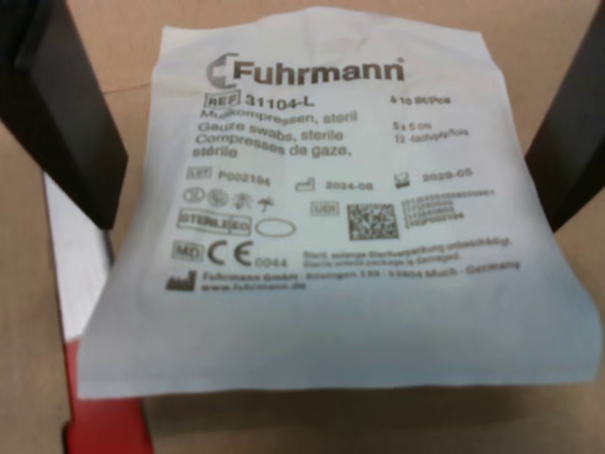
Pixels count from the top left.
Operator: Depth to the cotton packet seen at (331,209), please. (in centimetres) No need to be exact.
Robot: It's 10 cm away.
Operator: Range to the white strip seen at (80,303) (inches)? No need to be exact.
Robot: Depth: 5 in.
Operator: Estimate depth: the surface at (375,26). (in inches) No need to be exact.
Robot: The surface at (375,26) sits about 5 in away.
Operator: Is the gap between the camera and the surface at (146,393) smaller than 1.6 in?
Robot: no
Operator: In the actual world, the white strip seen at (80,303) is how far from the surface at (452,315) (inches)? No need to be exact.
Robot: Best guess: 3 in.
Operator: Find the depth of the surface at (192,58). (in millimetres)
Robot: About 124 mm from the camera.
